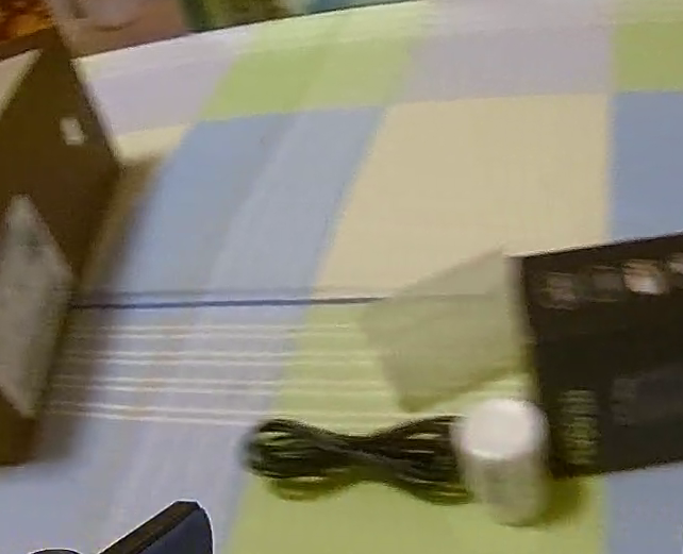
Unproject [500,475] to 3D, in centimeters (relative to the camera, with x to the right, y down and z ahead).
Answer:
(5.3, 6.7, 25.8)

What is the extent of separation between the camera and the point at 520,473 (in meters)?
0.26

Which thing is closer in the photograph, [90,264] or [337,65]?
[90,264]

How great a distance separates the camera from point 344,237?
42.7 centimetres

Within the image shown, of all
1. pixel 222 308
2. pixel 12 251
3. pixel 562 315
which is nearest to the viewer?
pixel 562 315

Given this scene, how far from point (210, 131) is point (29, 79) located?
154 mm

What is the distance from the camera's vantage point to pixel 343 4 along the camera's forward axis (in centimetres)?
63.2

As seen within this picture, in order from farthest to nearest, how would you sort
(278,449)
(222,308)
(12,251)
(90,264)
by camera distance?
(90,264), (222,308), (12,251), (278,449)

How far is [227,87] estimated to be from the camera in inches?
23.10

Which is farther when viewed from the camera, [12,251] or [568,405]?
[12,251]

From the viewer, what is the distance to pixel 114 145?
22.52 inches

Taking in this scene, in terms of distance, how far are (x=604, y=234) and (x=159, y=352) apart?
0.765 ft

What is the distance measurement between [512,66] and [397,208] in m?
0.15

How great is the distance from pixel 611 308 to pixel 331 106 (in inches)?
12.77

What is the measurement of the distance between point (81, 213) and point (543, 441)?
1.051 ft

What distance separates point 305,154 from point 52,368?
20.1cm

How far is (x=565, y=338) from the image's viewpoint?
242 millimetres

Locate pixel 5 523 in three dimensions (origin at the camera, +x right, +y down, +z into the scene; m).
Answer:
(-0.163, 0.113, 0.343)

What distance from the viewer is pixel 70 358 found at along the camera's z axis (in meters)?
0.42

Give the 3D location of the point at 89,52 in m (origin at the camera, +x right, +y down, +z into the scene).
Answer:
(-0.240, -0.211, 0.706)

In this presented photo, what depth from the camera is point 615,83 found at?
18.55 inches

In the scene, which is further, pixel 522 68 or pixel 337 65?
pixel 337 65

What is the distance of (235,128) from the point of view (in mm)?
541
